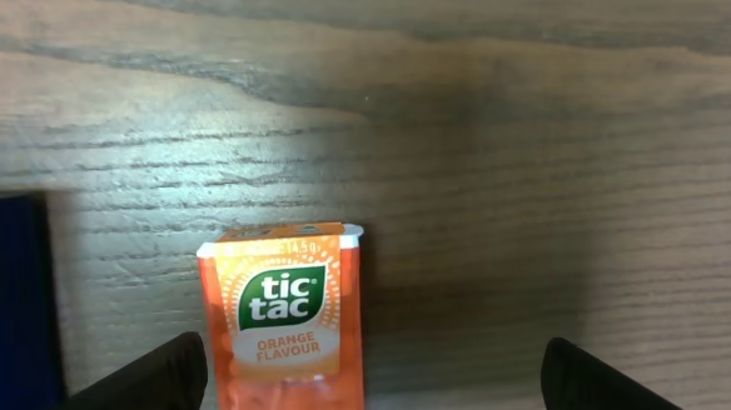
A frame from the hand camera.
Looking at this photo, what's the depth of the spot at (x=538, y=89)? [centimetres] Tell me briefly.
The distance between the lens and the spot at (x=538, y=89) is 11.5 cm.
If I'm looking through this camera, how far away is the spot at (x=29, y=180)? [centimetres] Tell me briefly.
The depth of the spot at (x=29, y=180) is 10.0 cm.
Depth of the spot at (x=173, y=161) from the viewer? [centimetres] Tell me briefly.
The spot at (x=173, y=161) is at a depth of 10.4 cm.
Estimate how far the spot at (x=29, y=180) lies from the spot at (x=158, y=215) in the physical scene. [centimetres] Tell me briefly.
The real-world distance between the spot at (x=158, y=215) and the spot at (x=29, y=180) is approximately 3.1 cm.
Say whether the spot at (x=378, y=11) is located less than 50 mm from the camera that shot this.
no
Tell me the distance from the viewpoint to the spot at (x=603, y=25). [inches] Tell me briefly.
The estimated depth of the spot at (x=603, y=25) from the camera is 4.6 in.
